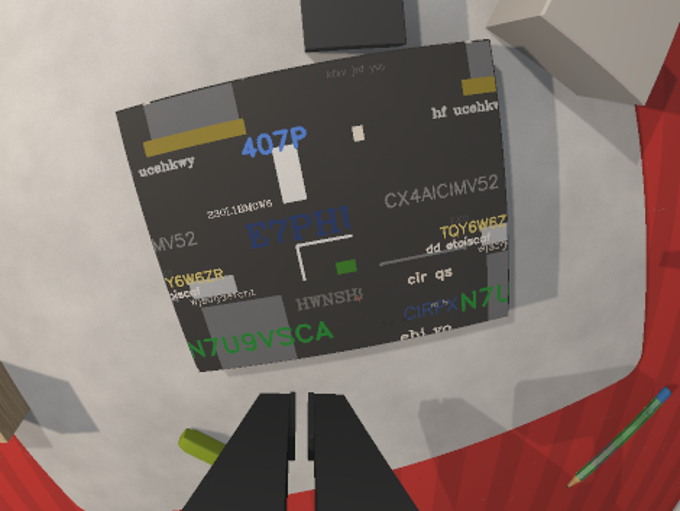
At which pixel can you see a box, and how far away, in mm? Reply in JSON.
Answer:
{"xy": [327, 203], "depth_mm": 189}

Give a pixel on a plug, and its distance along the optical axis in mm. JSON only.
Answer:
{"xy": [200, 445], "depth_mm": 257}

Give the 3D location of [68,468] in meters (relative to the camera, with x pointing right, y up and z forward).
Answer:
(-0.213, -0.175, 0.282)

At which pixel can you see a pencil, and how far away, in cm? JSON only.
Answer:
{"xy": [621, 437], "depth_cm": 30.6}

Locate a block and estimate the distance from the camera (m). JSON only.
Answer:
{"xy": [352, 9], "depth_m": 0.161}

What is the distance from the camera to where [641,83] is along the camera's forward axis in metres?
0.145

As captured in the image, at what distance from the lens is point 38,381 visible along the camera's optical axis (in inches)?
9.74

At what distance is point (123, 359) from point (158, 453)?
0.275ft

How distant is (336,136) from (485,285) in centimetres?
10.2

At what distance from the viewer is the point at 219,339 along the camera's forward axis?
211 mm

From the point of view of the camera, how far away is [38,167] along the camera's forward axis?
0.194 metres

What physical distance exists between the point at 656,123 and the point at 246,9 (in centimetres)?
23.7

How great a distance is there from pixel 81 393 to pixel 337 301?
0.189 metres

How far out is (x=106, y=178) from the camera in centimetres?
20.0

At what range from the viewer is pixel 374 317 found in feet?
0.696

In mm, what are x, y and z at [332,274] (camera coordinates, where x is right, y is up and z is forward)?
(-4, -9, 202)

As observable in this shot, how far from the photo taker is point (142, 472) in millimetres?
283

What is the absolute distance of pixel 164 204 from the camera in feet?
0.602
